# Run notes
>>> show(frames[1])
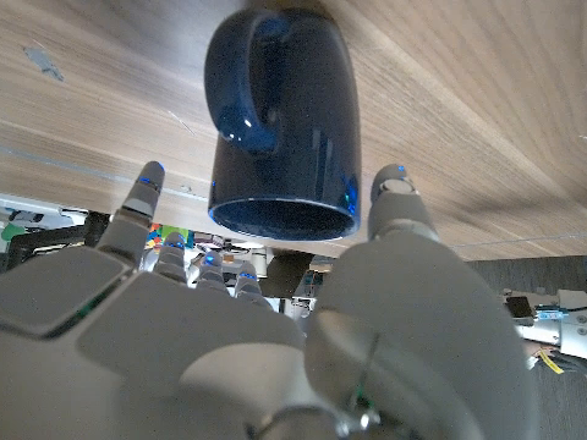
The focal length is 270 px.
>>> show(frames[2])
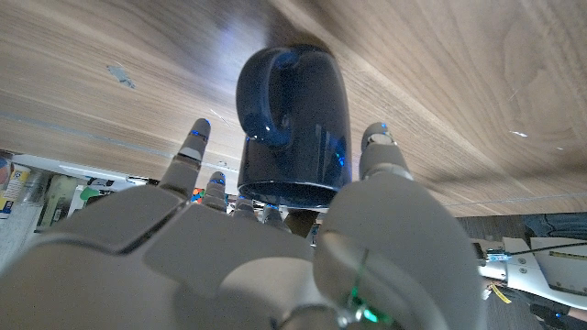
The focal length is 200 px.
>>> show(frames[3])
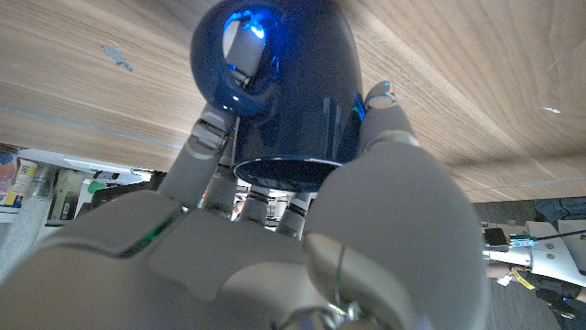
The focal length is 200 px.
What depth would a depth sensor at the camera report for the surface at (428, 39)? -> 13.3 cm
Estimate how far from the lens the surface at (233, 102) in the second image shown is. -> 23.0 cm
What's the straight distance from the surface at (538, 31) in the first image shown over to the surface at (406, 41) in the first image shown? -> 6.9 cm
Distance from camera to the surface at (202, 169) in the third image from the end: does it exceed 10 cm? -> Yes
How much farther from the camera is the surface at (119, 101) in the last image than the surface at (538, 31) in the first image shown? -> 5.4 cm
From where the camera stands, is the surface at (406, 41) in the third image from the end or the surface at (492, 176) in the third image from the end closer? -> The surface at (406, 41) in the third image from the end
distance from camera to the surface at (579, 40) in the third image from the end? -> 17.2 cm
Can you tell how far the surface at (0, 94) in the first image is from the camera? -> 21.8 cm
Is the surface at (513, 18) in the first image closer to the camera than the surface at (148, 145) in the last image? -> Yes
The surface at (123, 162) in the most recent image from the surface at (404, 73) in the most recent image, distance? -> 51.0 cm
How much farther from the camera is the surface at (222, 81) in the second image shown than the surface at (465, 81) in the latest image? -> 3.8 cm
